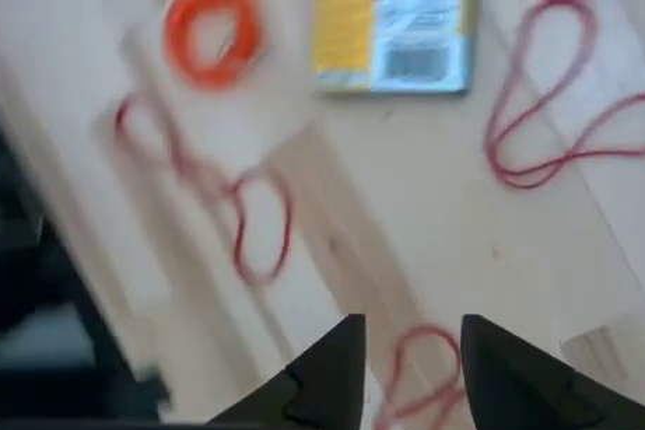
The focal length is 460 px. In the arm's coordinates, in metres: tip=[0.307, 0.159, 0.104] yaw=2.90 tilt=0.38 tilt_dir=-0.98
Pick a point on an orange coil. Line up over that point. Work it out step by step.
Orange coil: at (217, 76)
Going straight down, the gripper lands at: (459, 267)
Offset right in the picture ≈ -0.128 m
Offset up in the picture ≈ 0.097 m
Picture right, in the arm's axes = (cos(yaw), sin(yaw)) = (cos(2.90), sin(2.90)) = (-0.971, 0.239)
Picture up, in the arm's axes = (-sin(yaw), cos(yaw)) = (-0.239, -0.971)
Move = offset right × picture right + offset up × picture up = -0.128 × (-0.971, 0.239) + 0.097 × (-0.239, -0.971) = (0.101, -0.125) m
New position = tip + move = (0.307, 0.159) + (0.101, -0.125) = (0.408, 0.034) m
Length of the move = √(0.101² + (-0.125)²) = 0.161 m
Lined up before the move (within 0.02 m)? 0.161 ≥ 0.02, so no
